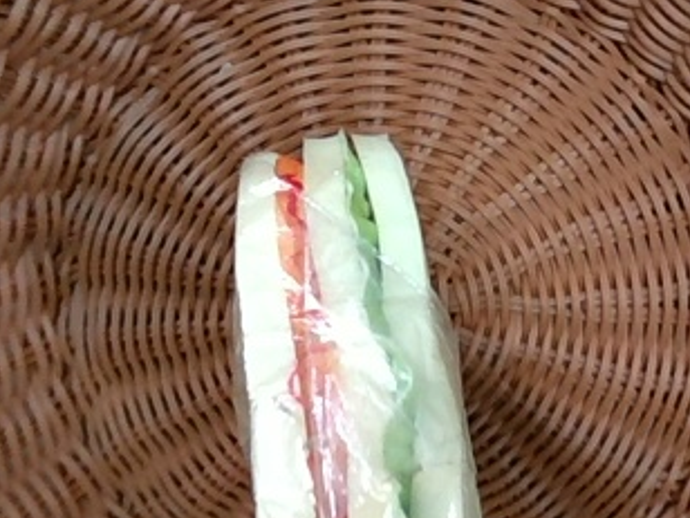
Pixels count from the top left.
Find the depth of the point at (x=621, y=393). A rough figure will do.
0.27 meters
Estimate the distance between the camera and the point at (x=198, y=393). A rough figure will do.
0.29 meters
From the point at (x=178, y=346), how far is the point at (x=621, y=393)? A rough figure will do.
0.14 meters
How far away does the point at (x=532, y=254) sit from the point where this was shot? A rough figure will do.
0.27 meters
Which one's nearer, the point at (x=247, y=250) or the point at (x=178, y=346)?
the point at (x=247, y=250)
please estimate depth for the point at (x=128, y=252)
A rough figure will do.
0.29 meters
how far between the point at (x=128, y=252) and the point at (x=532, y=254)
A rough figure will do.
0.13 meters
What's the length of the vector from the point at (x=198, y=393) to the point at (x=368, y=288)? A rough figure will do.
0.11 meters
